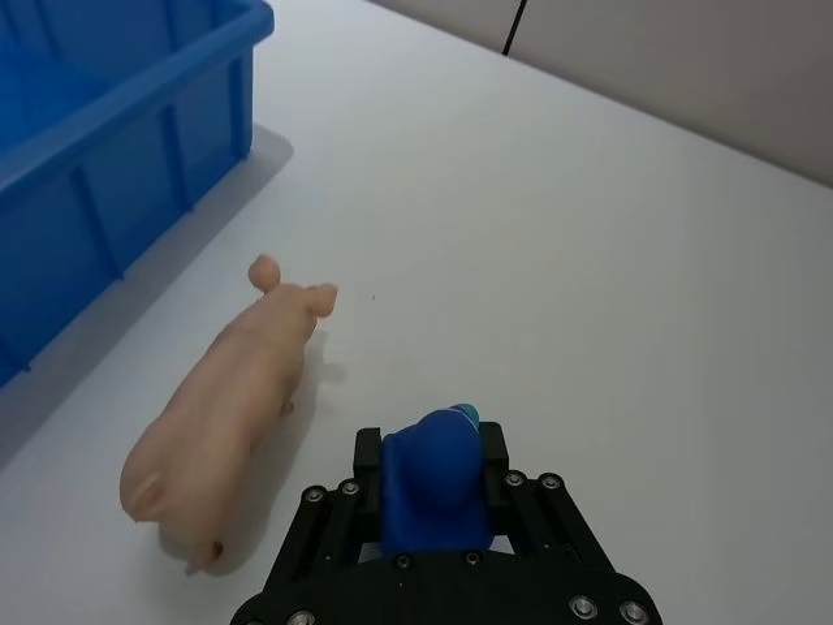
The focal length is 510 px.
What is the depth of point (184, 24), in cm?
23.6
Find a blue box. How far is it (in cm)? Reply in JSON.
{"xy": [125, 94], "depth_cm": 16.7}
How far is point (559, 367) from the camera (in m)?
0.232
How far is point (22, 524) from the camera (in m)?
0.149
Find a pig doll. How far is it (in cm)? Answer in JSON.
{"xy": [184, 472], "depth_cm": 12.3}
